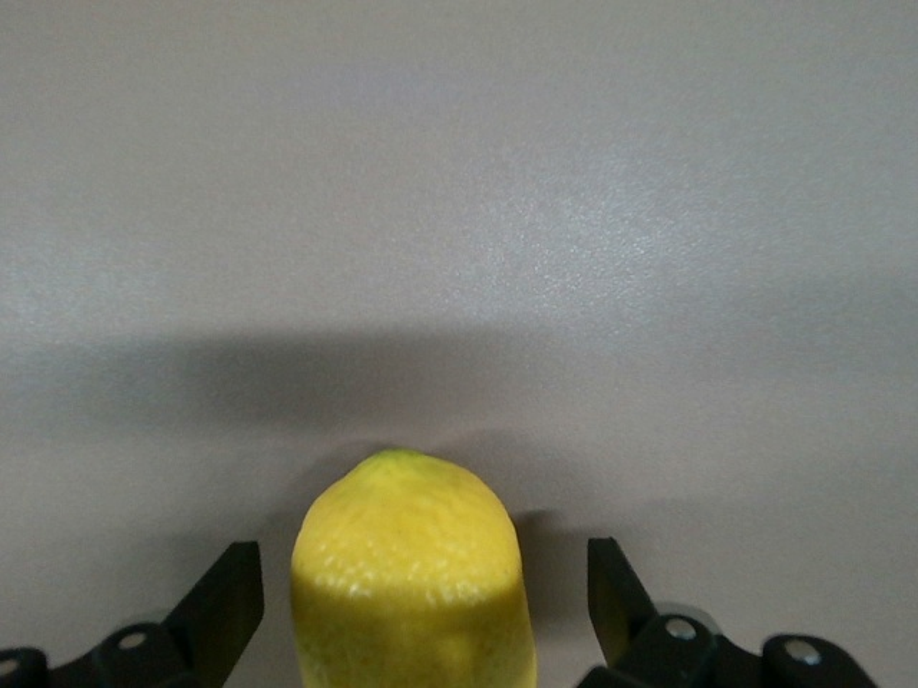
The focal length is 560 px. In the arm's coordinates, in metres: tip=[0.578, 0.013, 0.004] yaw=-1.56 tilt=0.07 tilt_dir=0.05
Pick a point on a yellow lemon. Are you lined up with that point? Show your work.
Yellow lemon: at (412, 574)
Spot straight below the gripper: (426, 548)
Gap right in the image ≈ -0.001 m
Gap up in the image ≈ 0.010 m, ignoring height (the point only appears below the landing spot because of the viewpoint)
Image right, in the arm's axes = (cos(yaw), sin(yaw)) = (cos(-1.56), sin(-1.56)) = (0.011, -1.000)
Image up, in the arm's axes = (-sin(yaw), cos(yaw)) = (1.000, 0.011)
Move = gap right * image right + gap up * image up = -0.001 * (0.011, -1.000) + 0.010 * (1.000, 0.011) = (0.010, 0.001) m
Target = tip + move = (0.578, 0.013) + (0.010, 0.001) = (0.588, 0.014) m
Length of the move = sqrt(0.010^2 + 0.001^2) = 0.010 m
Lined up (within 0.02 m)? 0.010 < 0.02, so yes
